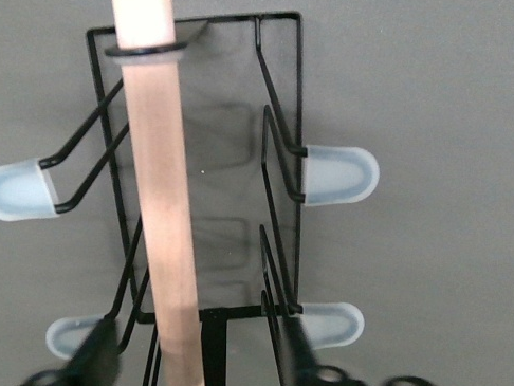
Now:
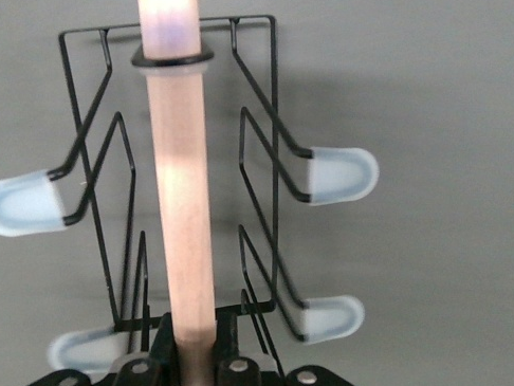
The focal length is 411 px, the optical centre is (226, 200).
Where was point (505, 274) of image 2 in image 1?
out of view
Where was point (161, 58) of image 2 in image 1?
moved
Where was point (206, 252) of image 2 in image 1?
moved
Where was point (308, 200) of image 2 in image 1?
moved
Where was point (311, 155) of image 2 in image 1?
moved
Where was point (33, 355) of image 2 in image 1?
hidden
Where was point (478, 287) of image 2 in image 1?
out of view
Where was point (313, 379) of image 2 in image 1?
on the gripper
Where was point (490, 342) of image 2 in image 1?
out of view
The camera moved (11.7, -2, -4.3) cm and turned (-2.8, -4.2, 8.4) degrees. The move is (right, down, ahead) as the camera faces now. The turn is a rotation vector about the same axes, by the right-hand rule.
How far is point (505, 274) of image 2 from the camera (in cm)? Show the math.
Match in image 1: out of view, so can't triangulate
Estimated depth ≈ 37.5 cm
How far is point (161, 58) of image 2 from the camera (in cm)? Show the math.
Match in image 1: it moved, so can't triangulate
Estimated depth ≈ 9.4 cm
